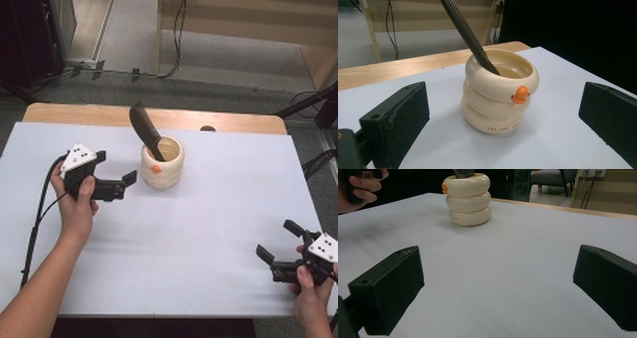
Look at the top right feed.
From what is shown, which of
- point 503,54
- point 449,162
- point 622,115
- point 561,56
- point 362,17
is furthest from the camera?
point 362,17

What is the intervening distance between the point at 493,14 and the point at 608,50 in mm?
1185

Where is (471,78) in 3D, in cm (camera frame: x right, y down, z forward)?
(-2.1, -0.7, 19.1)

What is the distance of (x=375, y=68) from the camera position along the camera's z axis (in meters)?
0.337

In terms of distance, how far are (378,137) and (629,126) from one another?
10.4cm

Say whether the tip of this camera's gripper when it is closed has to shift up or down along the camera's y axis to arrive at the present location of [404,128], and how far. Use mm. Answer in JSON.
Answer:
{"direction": "down", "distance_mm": 17}

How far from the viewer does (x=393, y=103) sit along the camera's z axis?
65 millimetres

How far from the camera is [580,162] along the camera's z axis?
0.727 feet

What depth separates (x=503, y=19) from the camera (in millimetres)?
1434

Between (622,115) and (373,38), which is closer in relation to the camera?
(622,115)

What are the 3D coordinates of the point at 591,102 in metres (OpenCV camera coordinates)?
(0.059, 0.011, 0.086)

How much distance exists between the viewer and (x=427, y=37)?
209.0cm

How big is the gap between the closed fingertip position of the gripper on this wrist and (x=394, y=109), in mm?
69

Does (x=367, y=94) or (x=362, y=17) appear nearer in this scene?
(x=367, y=94)

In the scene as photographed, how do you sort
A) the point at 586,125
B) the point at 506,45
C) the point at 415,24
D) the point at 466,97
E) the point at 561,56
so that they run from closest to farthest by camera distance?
the point at 466,97 < the point at 586,125 < the point at 506,45 < the point at 561,56 < the point at 415,24

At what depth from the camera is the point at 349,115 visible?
214mm

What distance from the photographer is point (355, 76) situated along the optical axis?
300 millimetres

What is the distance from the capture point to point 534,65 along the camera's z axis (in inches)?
17.68

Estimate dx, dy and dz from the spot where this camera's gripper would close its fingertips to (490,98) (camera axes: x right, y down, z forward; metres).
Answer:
(-0.006, 0.015, 0.075)

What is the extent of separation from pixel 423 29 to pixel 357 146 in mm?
1554

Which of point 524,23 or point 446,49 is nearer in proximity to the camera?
point 524,23

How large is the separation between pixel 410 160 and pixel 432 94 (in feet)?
0.398

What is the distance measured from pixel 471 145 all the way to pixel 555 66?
36.7 cm

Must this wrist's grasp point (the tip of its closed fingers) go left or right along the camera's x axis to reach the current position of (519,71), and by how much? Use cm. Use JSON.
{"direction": "right", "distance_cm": 4.0}

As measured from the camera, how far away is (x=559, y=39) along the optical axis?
1176 millimetres

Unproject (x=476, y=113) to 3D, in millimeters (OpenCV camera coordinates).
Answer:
(-15, 40, 214)

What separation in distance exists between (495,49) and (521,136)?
14.2cm
